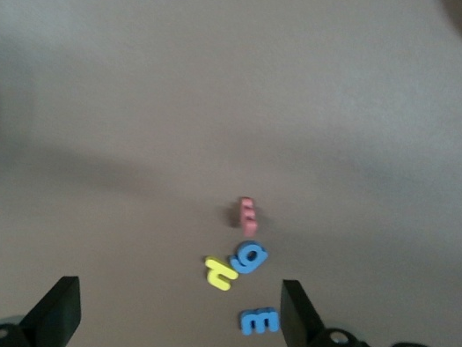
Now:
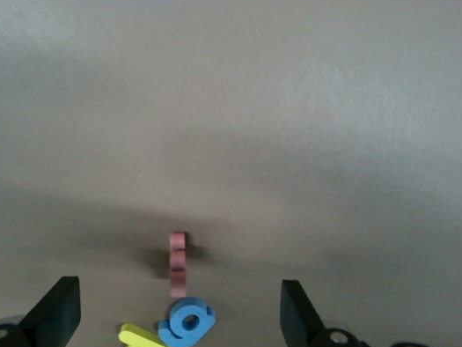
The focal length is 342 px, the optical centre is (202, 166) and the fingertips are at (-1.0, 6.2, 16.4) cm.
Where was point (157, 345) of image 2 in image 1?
[229, 270]
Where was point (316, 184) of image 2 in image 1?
[336, 170]
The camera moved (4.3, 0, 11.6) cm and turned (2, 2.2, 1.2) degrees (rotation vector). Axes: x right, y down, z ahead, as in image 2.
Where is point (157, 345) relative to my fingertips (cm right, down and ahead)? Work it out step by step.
Same point in image 1: (229, 270)
Lens distortion: small
Corrected for the turn = (229, 270) rotated by (-2, -2.2, -1.2) degrees = (218, 282)
Disparity in y = 282 - 345 = -63 px
Pixels from centre = 282 - 166 = 116 px
Depth = (focal length * move down - pixels from centre * move ahead) / disparity = (342 * 0 - 116 * 11.6) / (-63) = (0 - 1345.6) / (-63) = -1345.6 / (-63) = 21.4 cm
Right of the camera = (x - centre x) * depth / focal length = (157 - 202) * 21.4 / 342 = -2.8 cm
Down from the camera = (y - centre y) * depth / focal length = (345 - 166) * 21.4 / 342 = 11.2 cm
From the fingertips = (right, down, depth) - fingertips = (-2.8, 11.2, 21.4) - (-1.0, 6.2, 16.4) = (-1.8, 5.0, 5.0) cm
Between the fingers? no
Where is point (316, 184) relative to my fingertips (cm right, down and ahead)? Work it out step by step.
Same point in image 1: (336, 170)
Lens distortion: small
Corrected for the turn = (336, 170) rotated by (-2, -2.2, -1.2) degrees = (321, 179)
Disparity in x = 321 - 316 = 5 px, too small to triangulate
Estimated depth ~ 20.0 cm
Right of the camera = (x - centre x) * depth / focal length = (316 - 202) * 20.0 / 342 = 6.7 cm
Down from the camera = (y - centre y) * depth / focal length = (184 - 166) * 20.0 / 342 = 1.1 cm
From the fingertips = (right, down, depth) - fingertips = (6.7, 1.1, 20.0) - (-1.0, 6.2, 16.4) = (7.7, -5.1, 3.6) cm
Between the fingers? no
